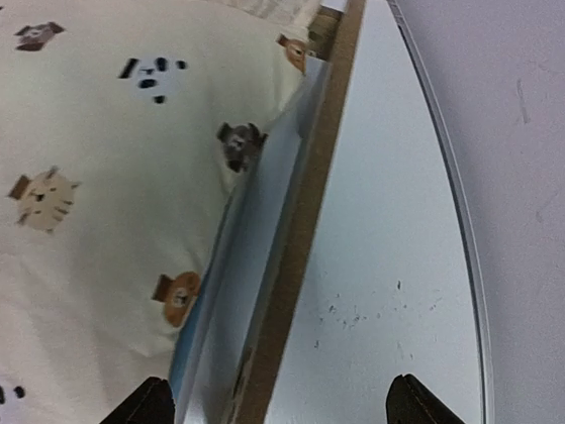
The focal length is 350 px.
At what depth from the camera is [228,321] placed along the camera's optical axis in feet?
0.937

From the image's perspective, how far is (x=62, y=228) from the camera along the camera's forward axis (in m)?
0.123

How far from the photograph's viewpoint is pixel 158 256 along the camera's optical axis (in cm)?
13.7

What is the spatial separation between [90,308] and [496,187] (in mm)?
380

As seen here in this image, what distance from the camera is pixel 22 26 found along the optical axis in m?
0.144

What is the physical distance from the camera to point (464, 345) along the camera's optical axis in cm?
30.9

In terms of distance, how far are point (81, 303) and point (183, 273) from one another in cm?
4.6

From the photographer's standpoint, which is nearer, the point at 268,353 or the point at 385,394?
the point at 268,353

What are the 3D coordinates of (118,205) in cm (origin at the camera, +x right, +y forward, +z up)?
(-6.9, 13.5, 0.3)

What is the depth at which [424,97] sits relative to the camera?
15.59 inches

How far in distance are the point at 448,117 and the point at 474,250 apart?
0.169 metres

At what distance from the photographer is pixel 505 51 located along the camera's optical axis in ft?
0.947

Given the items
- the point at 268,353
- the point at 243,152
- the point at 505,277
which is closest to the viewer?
the point at 268,353

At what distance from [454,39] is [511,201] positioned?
0.217m

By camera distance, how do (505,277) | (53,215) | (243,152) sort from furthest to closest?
(505,277)
(243,152)
(53,215)

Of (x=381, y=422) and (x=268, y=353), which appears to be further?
(x=381, y=422)

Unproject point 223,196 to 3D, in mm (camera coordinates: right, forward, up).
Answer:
(-29, 170, 8)

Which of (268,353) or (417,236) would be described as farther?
(417,236)

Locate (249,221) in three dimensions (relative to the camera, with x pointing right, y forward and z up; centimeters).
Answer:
(-3.0, 31.3, -0.9)

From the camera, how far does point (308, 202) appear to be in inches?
6.54

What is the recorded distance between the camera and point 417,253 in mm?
330

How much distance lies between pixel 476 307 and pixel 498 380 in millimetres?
97

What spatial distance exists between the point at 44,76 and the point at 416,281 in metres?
0.341
